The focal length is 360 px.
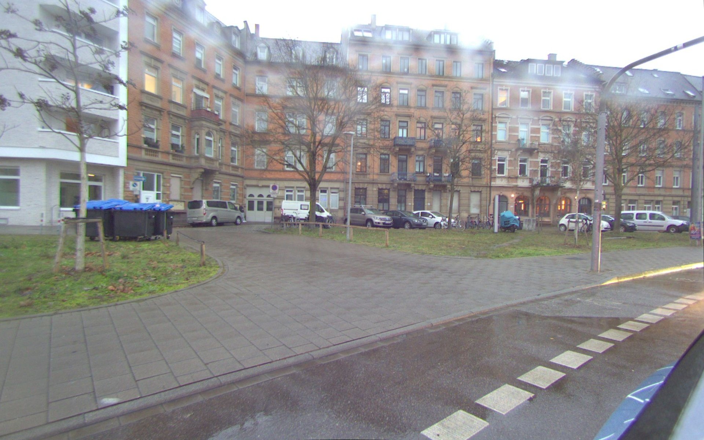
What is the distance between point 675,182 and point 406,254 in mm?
48065

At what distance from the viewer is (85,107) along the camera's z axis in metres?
7.02

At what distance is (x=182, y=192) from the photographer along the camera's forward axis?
29397 millimetres

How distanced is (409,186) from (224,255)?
2993 cm

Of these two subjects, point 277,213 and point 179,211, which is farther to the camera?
point 277,213

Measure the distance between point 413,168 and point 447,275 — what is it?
31.5 m

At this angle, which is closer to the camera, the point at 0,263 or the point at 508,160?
the point at 0,263

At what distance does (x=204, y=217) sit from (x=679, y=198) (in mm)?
52023

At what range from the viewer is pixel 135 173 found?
25329 mm

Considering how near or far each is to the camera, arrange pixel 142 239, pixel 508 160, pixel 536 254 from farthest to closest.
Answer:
pixel 508 160, pixel 142 239, pixel 536 254

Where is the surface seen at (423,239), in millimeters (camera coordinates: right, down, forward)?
(3476, 1056, 16569)

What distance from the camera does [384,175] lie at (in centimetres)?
3849

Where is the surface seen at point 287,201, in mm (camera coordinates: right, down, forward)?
(-5523, -1286, 33417)

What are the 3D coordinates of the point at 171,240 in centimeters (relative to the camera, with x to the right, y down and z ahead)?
(-717, 98, 1485)

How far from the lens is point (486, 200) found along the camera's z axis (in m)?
39.9

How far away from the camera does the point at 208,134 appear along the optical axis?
1242 inches

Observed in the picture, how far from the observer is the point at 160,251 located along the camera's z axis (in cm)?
1102

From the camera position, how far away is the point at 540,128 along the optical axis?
40.5 meters

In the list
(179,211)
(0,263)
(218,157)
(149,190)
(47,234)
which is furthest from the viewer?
(218,157)

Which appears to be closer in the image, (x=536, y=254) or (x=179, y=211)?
(x=536, y=254)

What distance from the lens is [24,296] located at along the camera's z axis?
18.4 feet

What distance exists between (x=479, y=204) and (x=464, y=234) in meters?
20.5

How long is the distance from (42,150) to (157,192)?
775cm
